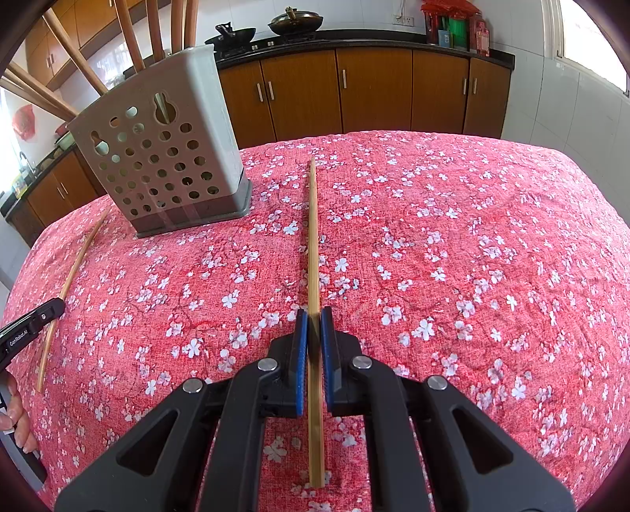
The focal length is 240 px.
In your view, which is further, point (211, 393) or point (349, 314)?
point (349, 314)

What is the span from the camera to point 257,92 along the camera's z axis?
1032mm

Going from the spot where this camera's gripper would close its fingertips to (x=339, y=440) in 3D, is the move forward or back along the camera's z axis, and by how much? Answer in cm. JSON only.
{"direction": "back", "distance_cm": 4.2}

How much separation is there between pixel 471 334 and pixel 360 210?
12.0 centimetres

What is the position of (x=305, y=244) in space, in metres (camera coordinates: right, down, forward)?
(-0.006, -0.008, 0.168)

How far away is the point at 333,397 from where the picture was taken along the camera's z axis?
0.218ft

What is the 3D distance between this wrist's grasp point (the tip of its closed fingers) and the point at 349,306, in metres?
0.021

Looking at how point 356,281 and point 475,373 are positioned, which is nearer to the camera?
point 475,373

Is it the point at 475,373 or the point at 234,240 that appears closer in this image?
the point at 475,373

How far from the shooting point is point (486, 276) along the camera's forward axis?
0.427ft

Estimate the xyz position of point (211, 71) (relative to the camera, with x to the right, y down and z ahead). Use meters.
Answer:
(-0.074, -0.133, 0.126)

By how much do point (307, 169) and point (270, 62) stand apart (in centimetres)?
112.3

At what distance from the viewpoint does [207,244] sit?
0.179 metres

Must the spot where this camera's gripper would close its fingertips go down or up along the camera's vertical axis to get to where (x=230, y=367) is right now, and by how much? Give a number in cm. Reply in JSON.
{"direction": "down", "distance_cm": 2.3}

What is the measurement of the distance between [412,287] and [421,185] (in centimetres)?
11.4

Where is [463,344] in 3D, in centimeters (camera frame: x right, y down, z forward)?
(7.9, 4.7, 10.6)

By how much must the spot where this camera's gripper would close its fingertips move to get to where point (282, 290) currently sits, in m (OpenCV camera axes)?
(-0.020, -0.016, 0.016)

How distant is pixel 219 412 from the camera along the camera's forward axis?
6.4 centimetres

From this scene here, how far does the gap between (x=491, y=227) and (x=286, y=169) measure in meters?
0.201

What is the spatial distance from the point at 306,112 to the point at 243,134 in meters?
0.371

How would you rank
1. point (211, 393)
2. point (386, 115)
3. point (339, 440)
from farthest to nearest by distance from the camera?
point (386, 115), point (339, 440), point (211, 393)

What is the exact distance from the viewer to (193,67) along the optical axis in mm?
101

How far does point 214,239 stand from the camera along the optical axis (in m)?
0.181

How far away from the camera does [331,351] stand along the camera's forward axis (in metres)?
0.086

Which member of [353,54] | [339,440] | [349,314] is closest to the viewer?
[339,440]

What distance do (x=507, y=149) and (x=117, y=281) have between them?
51.4cm

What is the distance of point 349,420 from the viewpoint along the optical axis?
93 mm
